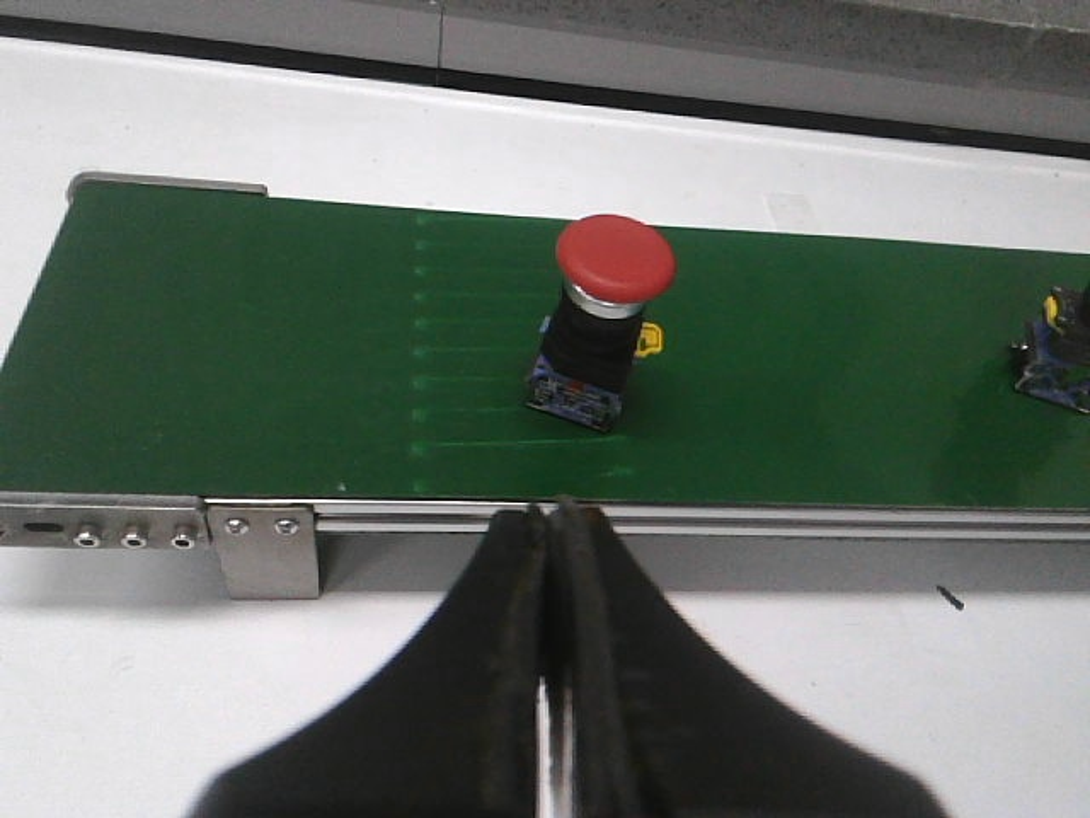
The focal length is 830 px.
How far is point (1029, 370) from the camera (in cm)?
35.2
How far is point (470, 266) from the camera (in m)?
0.357
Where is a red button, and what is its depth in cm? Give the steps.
Pixel: (619, 259)
Edge pixels: (557, 259), (675, 259)
Size in the image = 675 - 557 = 118 px
Real size ≈ 3.8 cm
Distance = focal length * real size / size in the image = 830 * 3.8 / 118 = 26.7 cm
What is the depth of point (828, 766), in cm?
6.2
